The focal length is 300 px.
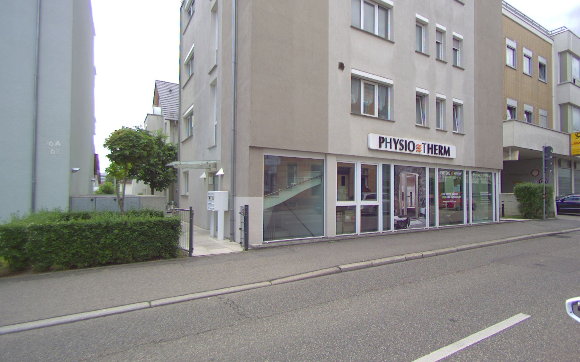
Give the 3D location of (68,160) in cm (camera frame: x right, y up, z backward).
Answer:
(-733, 72, -976)

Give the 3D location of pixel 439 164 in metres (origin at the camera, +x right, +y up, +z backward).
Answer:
(6.13, 0.75, -12.39)

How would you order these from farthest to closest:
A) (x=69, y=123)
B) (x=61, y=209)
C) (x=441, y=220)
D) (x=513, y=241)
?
(x=441, y=220) > (x=69, y=123) > (x=513, y=241) > (x=61, y=209)

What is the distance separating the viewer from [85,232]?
5650mm

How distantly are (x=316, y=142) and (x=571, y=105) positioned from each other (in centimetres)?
2704

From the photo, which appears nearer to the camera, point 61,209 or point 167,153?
point 61,209

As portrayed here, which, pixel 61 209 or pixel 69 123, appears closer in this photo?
pixel 61 209

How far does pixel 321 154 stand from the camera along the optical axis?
30.3 feet

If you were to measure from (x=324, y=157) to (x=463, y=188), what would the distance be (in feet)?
26.0

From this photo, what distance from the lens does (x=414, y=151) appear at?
11222mm

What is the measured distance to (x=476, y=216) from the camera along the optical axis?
1467 cm

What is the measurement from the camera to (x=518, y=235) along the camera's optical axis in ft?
33.5

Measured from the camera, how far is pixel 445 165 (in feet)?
41.7

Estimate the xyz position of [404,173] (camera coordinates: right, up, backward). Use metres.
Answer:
(4.28, 0.36, -11.31)

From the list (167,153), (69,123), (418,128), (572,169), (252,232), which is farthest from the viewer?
(572,169)

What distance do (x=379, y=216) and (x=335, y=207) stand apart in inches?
73.7

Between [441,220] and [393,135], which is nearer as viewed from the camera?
[393,135]

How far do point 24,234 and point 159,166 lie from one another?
53.7 feet

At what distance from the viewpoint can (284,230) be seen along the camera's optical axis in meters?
11.1

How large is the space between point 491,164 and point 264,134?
476 inches

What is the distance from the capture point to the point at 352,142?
31.9 ft

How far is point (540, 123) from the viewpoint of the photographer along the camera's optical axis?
22.9 metres

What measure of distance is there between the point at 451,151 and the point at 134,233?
39.1 ft
